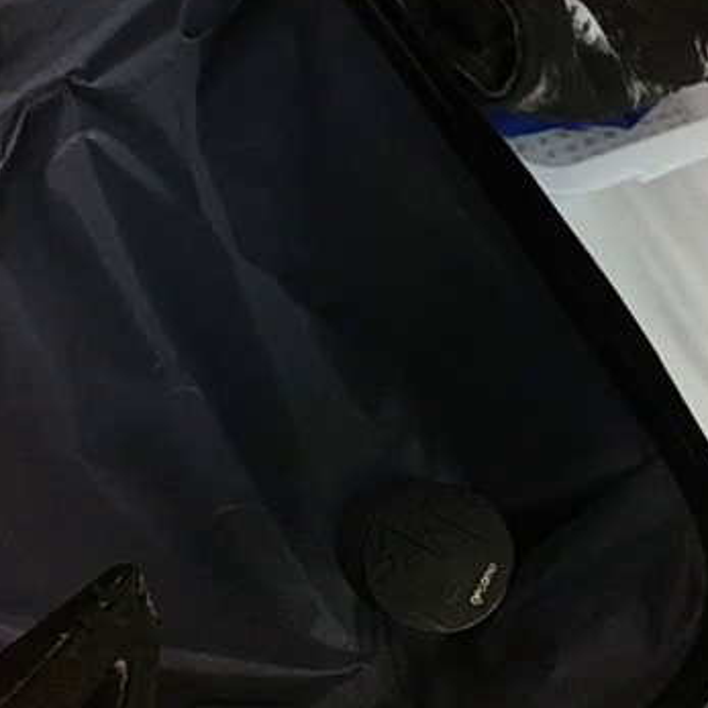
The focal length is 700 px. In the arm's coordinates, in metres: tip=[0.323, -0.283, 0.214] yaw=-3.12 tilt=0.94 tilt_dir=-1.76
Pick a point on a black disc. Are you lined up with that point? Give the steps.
Black disc: pixel (435, 545)
Going straight down, the gripper lands at: (321, 592)
Gap right in the picture ≈ 0.043 m
Gap up in the picture ≈ 0.021 m
Picture right, in the arm's axes = (cos(yaw), sin(yaw)) = (cos(-3.12), sin(-3.12)) = (-1.000, -0.022)
Picture up, in the arm's axes = (-sin(yaw), cos(yaw)) = (0.022, -1.000)
Move = gap right · picture right + gap up · picture up = 0.043 · (-1.000, -0.022) + 0.021 · (0.022, -1.000) = (-0.043, -0.022) m
Target = tip + move = (0.323, -0.283) + (-0.043, -0.022) = (0.280, -0.305) m
Distance to move = √((-0.043)² + (-0.022)²) = 0.048 m
Lined up (within 0.02 m)? 0.048 ≥ 0.02, so no
